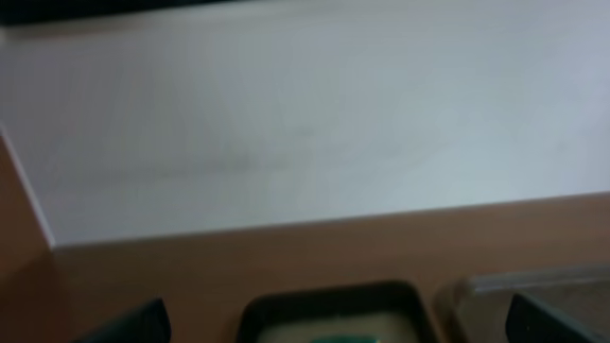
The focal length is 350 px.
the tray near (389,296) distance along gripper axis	22.8 centimetres
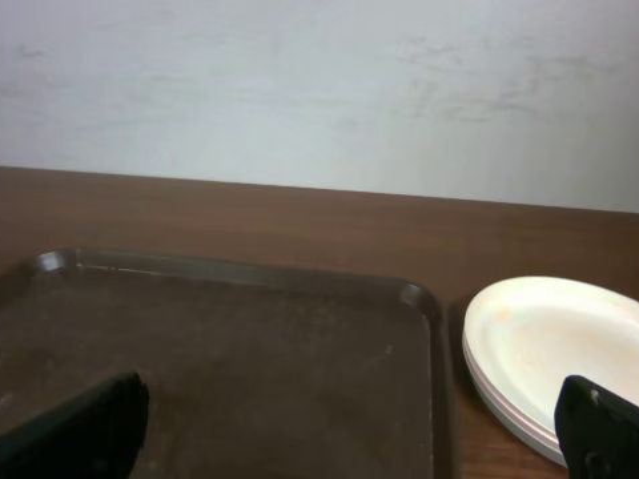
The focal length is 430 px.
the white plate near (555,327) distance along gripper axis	23.0 centimetres
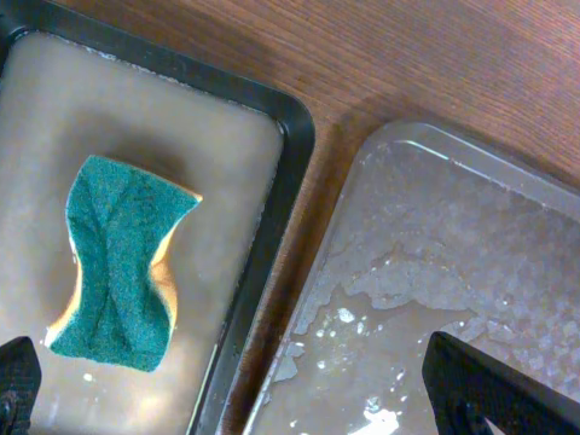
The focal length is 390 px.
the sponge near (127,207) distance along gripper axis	12.8 centimetres
